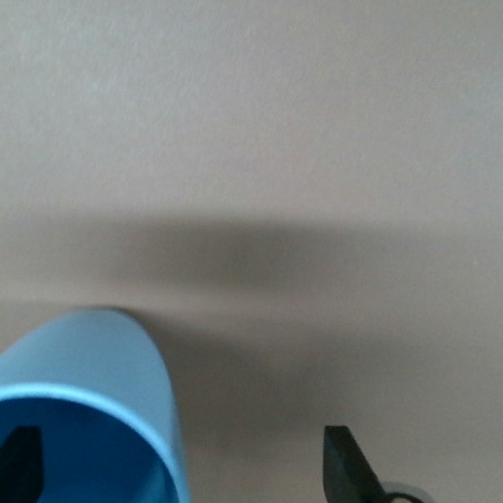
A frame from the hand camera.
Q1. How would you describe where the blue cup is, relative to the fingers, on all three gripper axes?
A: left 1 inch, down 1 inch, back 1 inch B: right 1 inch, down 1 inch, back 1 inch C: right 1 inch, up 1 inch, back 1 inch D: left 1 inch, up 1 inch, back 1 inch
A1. D: left 1 inch, up 1 inch, back 1 inch

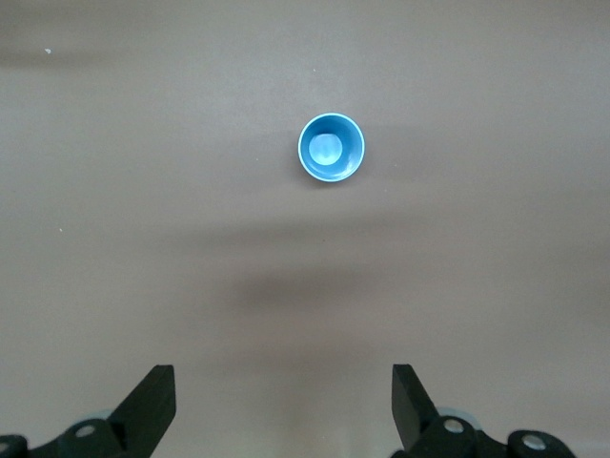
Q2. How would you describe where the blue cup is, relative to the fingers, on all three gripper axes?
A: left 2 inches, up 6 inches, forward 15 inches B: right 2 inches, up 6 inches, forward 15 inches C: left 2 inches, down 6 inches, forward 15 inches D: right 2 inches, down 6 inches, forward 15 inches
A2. B: right 2 inches, up 6 inches, forward 15 inches

